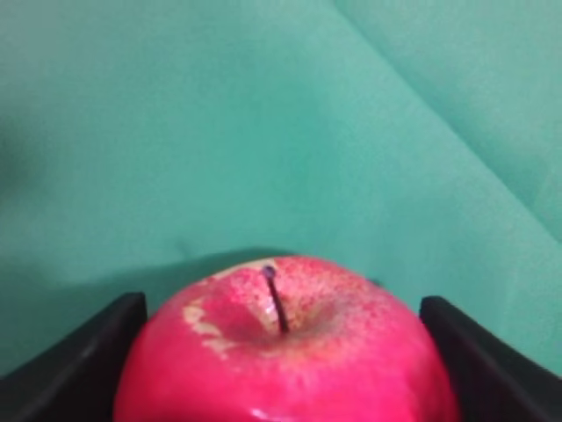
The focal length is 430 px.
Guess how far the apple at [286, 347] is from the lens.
84mm.
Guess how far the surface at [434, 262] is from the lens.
132mm.
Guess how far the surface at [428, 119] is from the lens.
120mm.
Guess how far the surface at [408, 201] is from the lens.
126mm.
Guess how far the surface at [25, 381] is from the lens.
75mm.
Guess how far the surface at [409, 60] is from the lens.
116mm.
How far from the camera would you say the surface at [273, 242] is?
127mm.
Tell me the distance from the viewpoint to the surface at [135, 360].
90mm.
